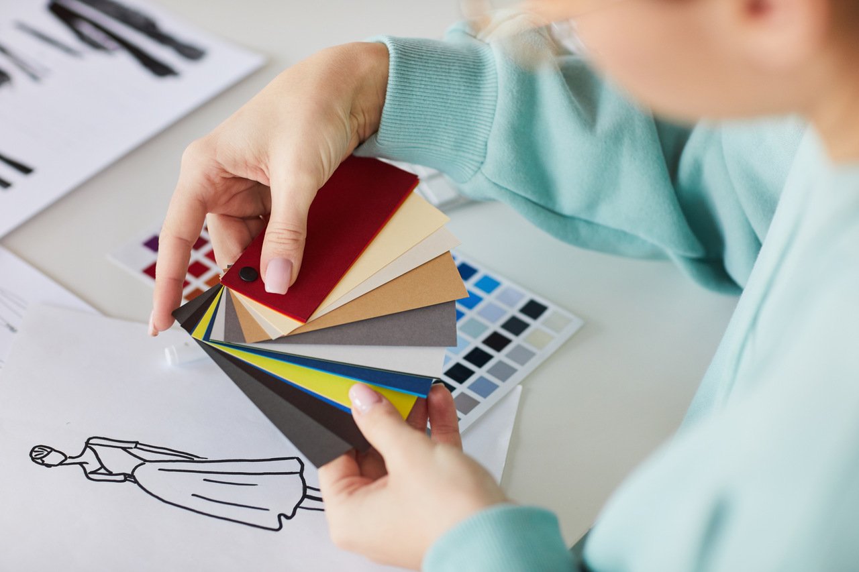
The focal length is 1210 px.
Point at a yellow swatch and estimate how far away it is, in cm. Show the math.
Pixel: (302, 375)
Edge pixels: (194, 328), (407, 414)
Apparent size = sqrt((407 - 194)^2 + (414 - 328)^2) = 230 px
Real size: about 9.9 cm
Depth = focal length * real size / apparent size = 1210 * 9.9 / 230 = 52.1 cm
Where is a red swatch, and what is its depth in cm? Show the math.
Pixel: (331, 234)
Edge pixels: (262, 302), (396, 168)
Apparent size = sqrt((396 - 262)^2 + (302 - 168)^2) = 190 px
Real size: about 8.9 cm
Depth = focal length * real size / apparent size = 1210 * 8.9 / 190 = 56.7 cm
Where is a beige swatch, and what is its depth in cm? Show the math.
Pixel: (383, 297)
Edge pixels: (242, 328), (460, 278)
Apparent size = sqrt((460 - 242)^2 + (328 - 278)^2) = 224 px
Real size: about 10.1 cm
Depth = focal length * real size / apparent size = 1210 * 10.1 / 224 = 54.6 cm
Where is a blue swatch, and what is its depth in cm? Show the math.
Pixel: (349, 370)
Edge pixels: (209, 342), (429, 385)
Apparent size = sqrt((429 - 209)^2 + (385 - 342)^2) = 224 px
Real size: about 9.7 cm
Depth = focal length * real size / apparent size = 1210 * 9.7 / 224 = 52.4 cm
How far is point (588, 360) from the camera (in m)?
0.60
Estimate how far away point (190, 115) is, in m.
0.74
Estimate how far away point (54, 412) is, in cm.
56.1
